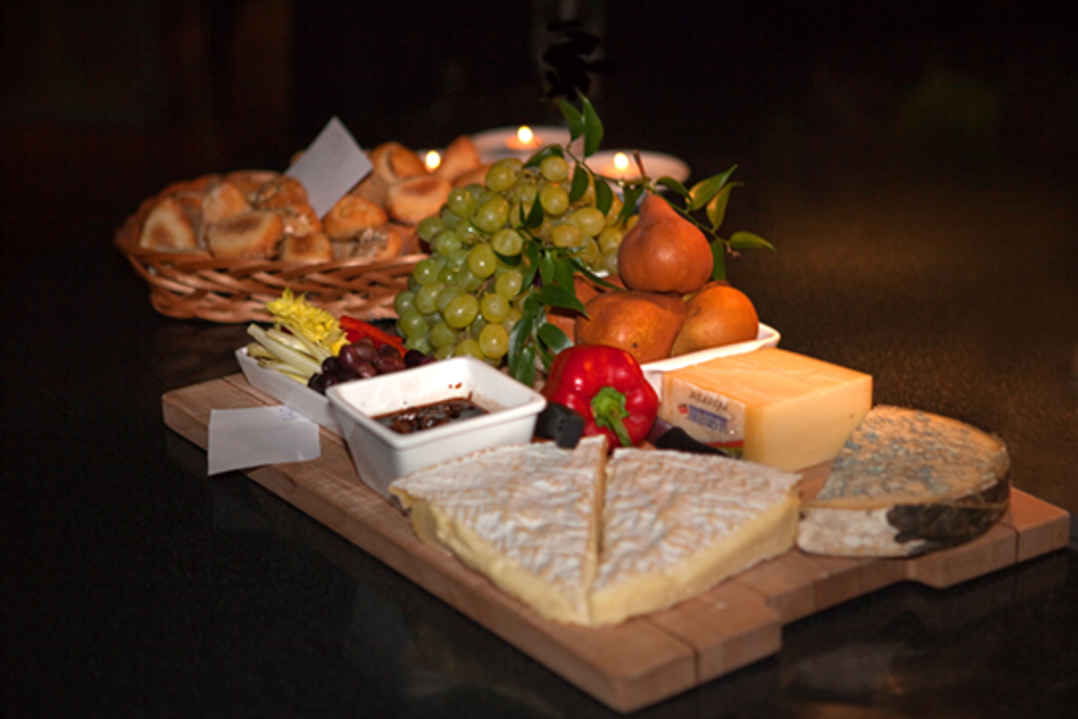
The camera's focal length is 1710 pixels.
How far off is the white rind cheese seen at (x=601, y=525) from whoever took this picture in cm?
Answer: 100.1cm
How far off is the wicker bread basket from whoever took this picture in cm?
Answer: 148.1cm
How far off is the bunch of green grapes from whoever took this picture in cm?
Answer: 129.5cm
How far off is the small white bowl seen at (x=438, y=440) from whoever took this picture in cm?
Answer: 105.5cm
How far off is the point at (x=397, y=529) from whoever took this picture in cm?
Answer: 105.5cm
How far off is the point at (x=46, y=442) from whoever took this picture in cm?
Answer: 127.0cm
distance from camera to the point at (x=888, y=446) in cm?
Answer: 107.9cm
